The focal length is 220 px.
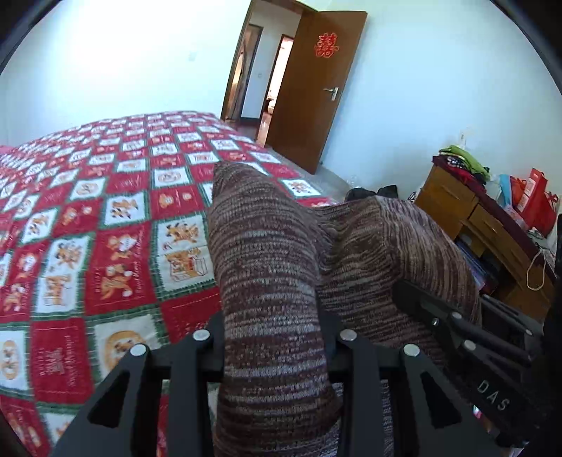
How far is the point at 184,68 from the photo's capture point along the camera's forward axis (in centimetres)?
142.0

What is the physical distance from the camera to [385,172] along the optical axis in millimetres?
1700

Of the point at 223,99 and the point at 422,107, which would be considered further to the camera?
the point at 223,99

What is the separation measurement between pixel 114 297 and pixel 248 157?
520 mm

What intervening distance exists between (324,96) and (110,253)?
93.80 inches

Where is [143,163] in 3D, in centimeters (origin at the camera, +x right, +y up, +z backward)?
(-30.7, 17.9, -41.1)

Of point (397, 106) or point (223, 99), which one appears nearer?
point (397, 106)

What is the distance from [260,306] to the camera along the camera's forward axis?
79 millimetres

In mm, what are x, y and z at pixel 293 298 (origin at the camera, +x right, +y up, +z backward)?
(7, -23, -83)

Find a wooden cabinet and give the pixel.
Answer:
(492, 225)

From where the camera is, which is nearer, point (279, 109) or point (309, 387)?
point (309, 387)

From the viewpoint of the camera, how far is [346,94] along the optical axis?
1.71 m

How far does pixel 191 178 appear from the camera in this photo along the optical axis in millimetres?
404

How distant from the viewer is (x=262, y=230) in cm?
10.0

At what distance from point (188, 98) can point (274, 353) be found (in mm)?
2333

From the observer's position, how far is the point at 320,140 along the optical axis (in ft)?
7.00

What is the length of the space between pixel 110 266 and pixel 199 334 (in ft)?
0.67

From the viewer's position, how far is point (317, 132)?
83.48 inches
